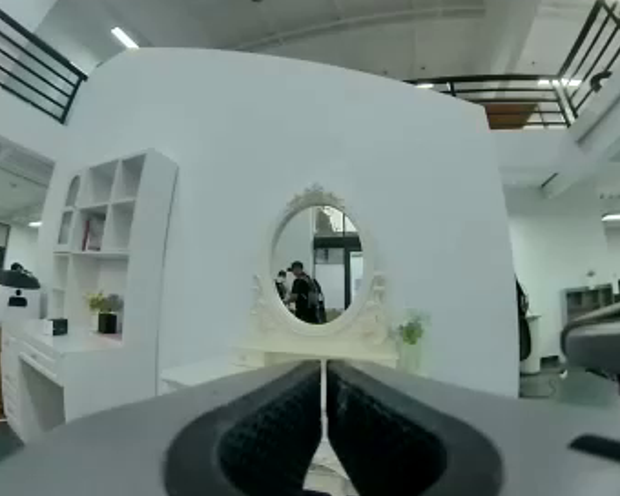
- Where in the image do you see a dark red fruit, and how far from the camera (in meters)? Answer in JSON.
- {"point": null, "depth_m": null}
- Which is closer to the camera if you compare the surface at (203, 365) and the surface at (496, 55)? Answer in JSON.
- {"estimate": "surface at (203, 365)"}
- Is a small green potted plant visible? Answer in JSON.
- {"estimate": true}
